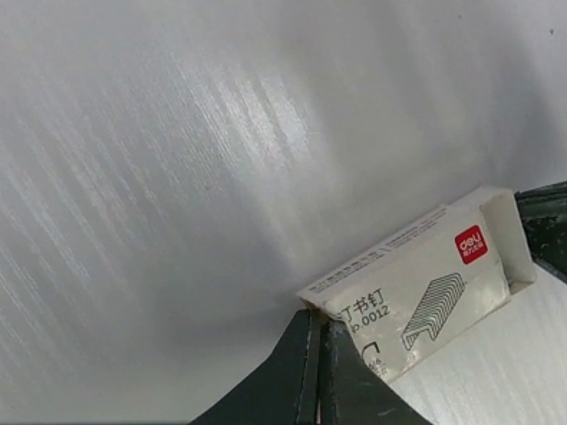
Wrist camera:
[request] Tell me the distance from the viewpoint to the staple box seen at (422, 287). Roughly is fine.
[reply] That's 14 cm.
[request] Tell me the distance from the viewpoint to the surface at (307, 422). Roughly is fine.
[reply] That's 8 cm.
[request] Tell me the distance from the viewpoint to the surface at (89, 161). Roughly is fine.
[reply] That's 13 cm.
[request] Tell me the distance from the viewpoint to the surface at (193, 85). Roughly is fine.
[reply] That's 13 cm.
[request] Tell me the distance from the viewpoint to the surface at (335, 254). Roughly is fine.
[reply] That's 15 cm.
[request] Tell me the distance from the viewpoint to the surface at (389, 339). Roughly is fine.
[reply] That's 14 cm.
